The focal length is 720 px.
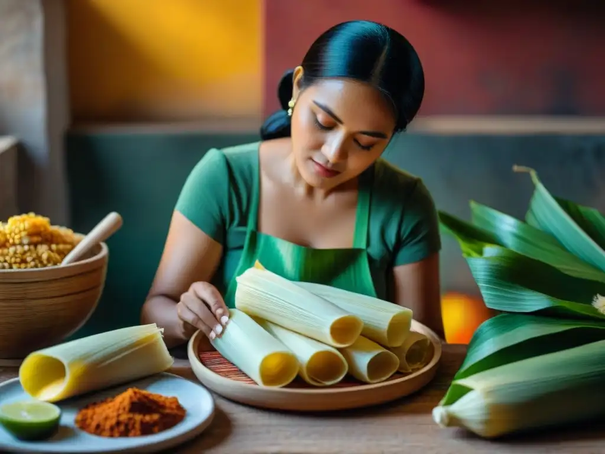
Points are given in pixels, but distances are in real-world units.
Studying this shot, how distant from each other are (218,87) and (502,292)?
1.41 metres

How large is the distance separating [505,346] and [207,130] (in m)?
1.27

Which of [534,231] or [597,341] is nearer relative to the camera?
[597,341]

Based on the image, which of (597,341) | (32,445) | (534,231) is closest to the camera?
(32,445)

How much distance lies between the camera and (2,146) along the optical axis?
1.79m

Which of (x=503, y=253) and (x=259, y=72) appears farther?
(x=259, y=72)

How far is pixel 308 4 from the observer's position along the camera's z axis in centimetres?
217

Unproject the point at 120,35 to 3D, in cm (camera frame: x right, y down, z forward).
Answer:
(-56, -59, 221)

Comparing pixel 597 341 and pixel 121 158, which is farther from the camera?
pixel 121 158

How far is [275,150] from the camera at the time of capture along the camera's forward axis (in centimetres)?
157

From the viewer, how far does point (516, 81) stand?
2.29 m

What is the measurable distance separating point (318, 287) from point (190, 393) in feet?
0.97

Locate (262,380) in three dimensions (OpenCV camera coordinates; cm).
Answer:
(-6, 22, 102)

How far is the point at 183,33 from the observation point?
223 centimetres

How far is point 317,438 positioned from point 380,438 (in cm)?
8

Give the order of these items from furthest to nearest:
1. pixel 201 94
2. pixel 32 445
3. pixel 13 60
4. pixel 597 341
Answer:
pixel 201 94
pixel 13 60
pixel 597 341
pixel 32 445

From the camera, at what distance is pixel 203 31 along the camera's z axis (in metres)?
2.23

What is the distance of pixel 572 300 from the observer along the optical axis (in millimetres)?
1194

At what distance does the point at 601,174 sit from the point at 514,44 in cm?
49

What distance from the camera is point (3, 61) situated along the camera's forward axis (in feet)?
6.32

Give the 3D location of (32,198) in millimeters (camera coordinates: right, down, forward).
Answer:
(-762, -79, 2041)

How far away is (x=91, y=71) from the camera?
2.24m

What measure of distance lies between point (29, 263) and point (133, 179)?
0.97 meters
